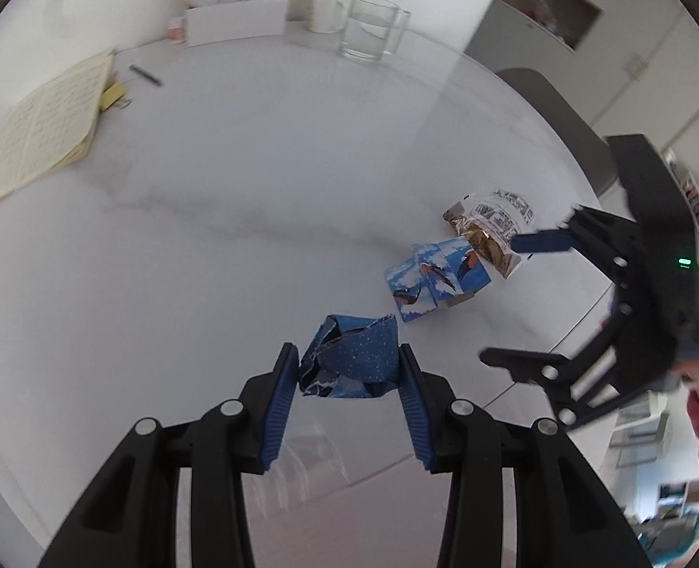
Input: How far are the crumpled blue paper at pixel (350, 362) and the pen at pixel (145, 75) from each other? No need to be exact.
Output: 20in.
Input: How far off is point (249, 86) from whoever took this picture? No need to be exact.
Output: 12in.
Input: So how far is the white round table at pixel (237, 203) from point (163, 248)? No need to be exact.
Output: 3in.
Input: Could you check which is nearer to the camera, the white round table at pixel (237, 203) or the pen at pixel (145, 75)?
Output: The white round table.
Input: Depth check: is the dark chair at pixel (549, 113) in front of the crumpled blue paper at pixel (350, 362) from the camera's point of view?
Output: Nope.
